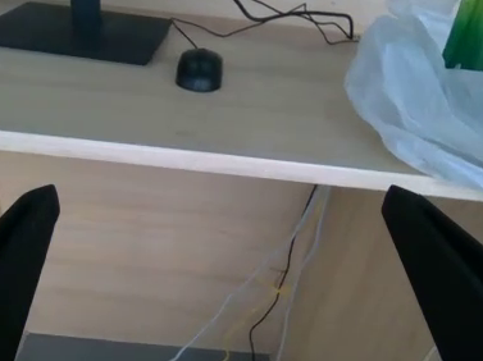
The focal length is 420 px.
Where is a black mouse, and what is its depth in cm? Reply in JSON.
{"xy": [197, 68], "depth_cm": 42.1}
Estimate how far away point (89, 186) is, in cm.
87.6
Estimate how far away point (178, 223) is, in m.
0.93
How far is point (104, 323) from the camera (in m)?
1.17
